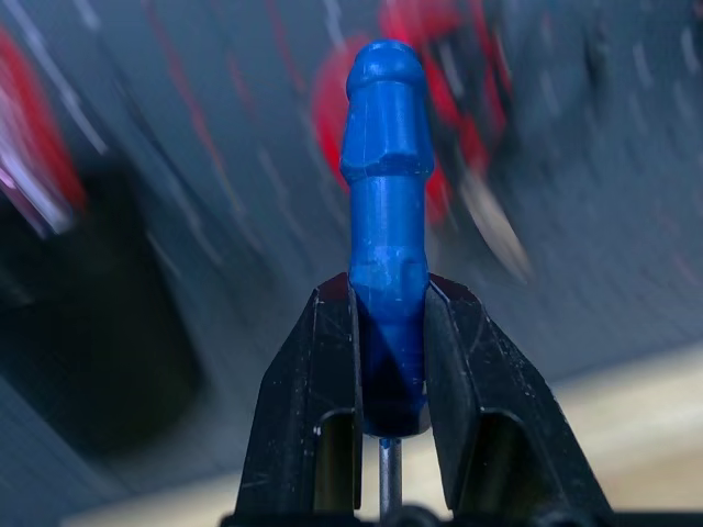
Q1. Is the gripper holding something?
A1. Yes, it is.

Q2. farther from camera: the spot at (82,78) than the spot at (40,507)? Answer yes or no.
A2. no

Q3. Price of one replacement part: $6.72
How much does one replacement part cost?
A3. One replacement part costs $6.72.

Q4. How far is the point at (387,209) from me, looking through this camera? Report lengths in cm. No need to be exact.
A4. about 10 cm

Q5. I'd like the distance from the camera to the spot at (326,300). Report lengths in cm. No need to be exact.
A5. about 9 cm

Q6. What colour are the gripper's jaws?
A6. Black.

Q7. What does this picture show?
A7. A gripper's two jaws hold a blue handle-like object with a thin metal rod, above a blurry dark surface with red and black items on it.

